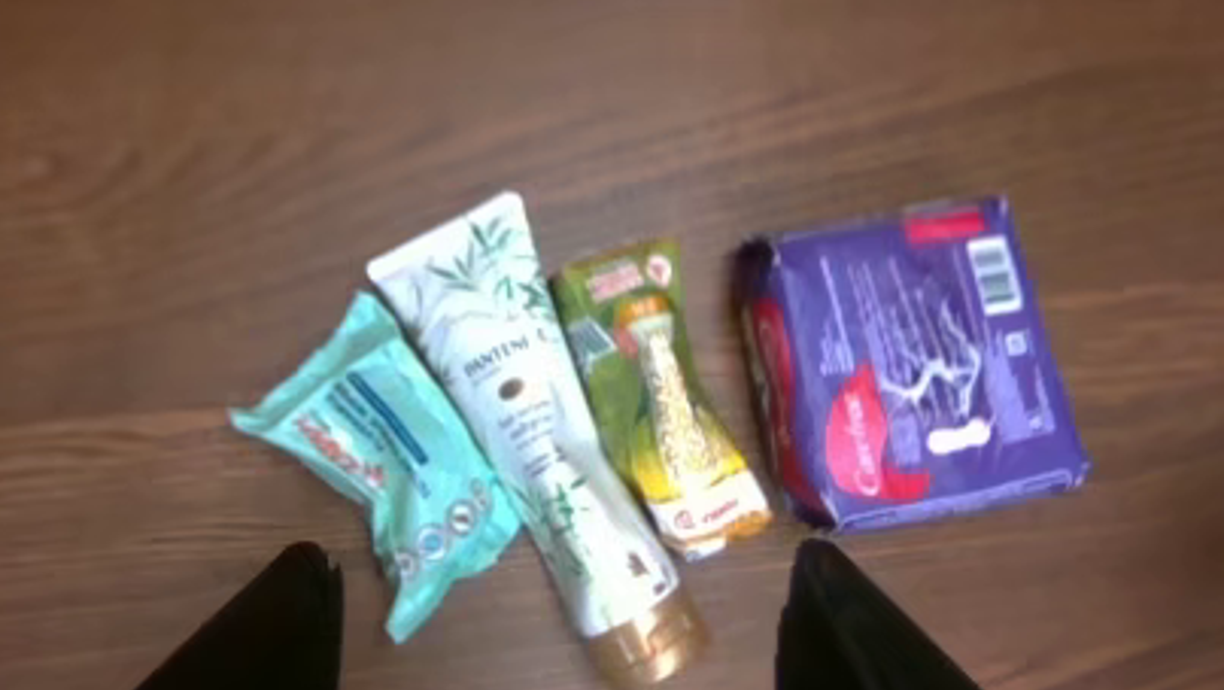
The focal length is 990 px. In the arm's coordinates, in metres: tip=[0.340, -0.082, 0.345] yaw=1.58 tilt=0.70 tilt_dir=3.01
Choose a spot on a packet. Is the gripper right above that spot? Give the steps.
Packet: pixel (362, 414)
Spot straight below the gripper: (443, 508)
Offset right in the picture ≈ -0.035 m
Offset up in the picture ≈ 0.038 m
Picture right, in the arm's axes = (cos(yaw), sin(yaw)) = (cos(1.58), sin(1.58)) = (-0.009, 1.000)
Picture up, in the arm's axes = (-sin(yaw), cos(yaw)) = (-1.000, -0.009)
Move = offset right × picture right + offset up × picture up = -0.035 × (-0.009, 1.000) + 0.038 × (-1.000, -0.009) = (-0.038, -0.035) m
Goal = tip + move = (0.340, -0.082) + (-0.038, -0.035) = (0.302, -0.117) m
Distance to move = √((-0.038)² + (-0.035)²) = 0.052 m
Lined up (within 0.02 m)? 0.052 ≥ 0.02, so no
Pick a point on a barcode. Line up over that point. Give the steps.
Barcode: pixel (988, 256)
Spot straight below the gripper: (443, 508)
Offset right in the picture ≈ 0.234 m
Offset up in the picture ≈ 0.109 m
Picture right, in the arm's axes = (cos(yaw), sin(yaw)) = (cos(1.58), sin(1.58)) = (-0.009, 1.000)
Picture up, in the arm's axes = (-sin(yaw), cos(yaw)) = (-1.000, -0.009)
Move = offset right × picture right + offset up × picture up = 0.234 × (-0.009, 1.000) + 0.109 × (-1.000, -0.009) = (-0.111, 0.233) m
Goal = tip + move = (0.340, -0.082) + (-0.111, 0.233) = (0.229, 0.151) m
Distance to move = √((-0.111)² + 0.233²) = 0.258 m
Lined up to begin with (within 0.02 m)? 0.258 ≥ 0.02, so no
